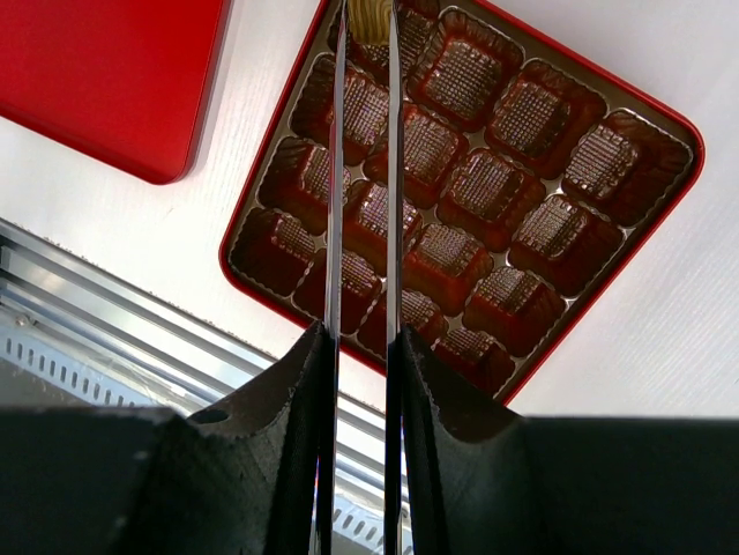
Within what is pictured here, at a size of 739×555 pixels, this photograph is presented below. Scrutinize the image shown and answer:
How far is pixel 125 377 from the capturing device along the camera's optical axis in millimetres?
376

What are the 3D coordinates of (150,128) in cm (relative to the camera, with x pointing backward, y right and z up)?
(-29.4, -14.5, 9.7)

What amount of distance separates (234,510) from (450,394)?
52 mm

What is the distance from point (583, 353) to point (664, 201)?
0.119 m

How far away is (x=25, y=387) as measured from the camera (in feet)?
1.326

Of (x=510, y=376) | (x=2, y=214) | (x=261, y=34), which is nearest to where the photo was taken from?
(x=510, y=376)

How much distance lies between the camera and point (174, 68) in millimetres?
277

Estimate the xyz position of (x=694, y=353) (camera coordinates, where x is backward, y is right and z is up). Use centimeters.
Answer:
(-27.2, 19.7, -4.6)

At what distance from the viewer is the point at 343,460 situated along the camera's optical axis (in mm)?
359

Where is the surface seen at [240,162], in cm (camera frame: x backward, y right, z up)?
(-29.2, -8.4, 7.4)

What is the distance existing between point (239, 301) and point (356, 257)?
0.364 ft

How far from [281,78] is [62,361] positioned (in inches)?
12.08

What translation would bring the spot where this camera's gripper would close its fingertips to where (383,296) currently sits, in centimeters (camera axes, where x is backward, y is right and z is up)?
(-11.4, 1.0, 0.7)

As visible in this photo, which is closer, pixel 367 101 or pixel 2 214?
pixel 367 101

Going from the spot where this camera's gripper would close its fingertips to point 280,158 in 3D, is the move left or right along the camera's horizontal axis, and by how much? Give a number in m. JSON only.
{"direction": "left", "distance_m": 0.046}

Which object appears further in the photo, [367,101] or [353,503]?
[353,503]

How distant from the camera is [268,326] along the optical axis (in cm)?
33.1

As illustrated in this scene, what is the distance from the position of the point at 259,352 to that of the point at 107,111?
19.4 centimetres

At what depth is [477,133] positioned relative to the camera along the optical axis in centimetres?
24.4

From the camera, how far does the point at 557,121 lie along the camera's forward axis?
0.231 m

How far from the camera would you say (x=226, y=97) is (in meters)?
0.279

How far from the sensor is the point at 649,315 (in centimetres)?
27.0

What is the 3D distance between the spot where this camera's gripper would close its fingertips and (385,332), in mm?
113

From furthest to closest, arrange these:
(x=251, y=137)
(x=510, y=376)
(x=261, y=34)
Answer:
(x=251, y=137), (x=261, y=34), (x=510, y=376)

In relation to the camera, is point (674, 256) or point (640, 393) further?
point (640, 393)

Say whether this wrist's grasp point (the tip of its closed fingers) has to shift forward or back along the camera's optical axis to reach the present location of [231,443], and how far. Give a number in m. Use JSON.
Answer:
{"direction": "back", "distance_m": 0.109}

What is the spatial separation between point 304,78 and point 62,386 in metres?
0.355
